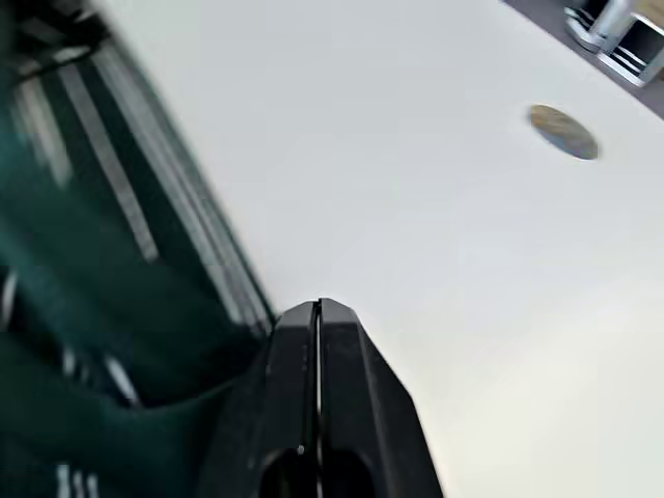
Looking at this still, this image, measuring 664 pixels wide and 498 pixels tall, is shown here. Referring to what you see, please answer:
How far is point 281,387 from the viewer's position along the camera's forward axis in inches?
2.45

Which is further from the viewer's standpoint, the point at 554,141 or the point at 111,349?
the point at 554,141

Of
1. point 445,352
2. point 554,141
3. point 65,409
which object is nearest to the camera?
point 65,409

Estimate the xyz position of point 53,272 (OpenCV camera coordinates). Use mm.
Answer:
(-114, 1, 129)

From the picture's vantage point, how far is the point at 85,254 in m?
0.138

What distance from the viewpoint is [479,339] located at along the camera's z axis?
0.522 ft

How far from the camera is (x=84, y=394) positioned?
11.4 cm

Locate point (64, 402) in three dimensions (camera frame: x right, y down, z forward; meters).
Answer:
(-0.094, 0.047, 0.111)

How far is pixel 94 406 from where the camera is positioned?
11.3cm

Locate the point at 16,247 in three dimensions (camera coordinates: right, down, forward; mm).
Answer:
(-127, -9, 126)

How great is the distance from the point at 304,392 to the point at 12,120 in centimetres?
20.2

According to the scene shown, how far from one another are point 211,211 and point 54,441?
0.108 m

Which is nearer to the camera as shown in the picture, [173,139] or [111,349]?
[111,349]

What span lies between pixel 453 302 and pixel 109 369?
0.158 meters

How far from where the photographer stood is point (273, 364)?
0.066m

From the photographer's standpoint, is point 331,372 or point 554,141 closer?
point 331,372

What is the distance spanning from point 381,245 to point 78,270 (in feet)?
0.464

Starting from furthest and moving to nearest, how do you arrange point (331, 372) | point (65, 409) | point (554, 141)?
point (554, 141)
point (65, 409)
point (331, 372)

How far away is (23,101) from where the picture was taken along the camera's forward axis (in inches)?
6.27

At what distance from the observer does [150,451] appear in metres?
0.107

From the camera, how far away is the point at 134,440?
0.358ft

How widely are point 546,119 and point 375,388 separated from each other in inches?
13.34
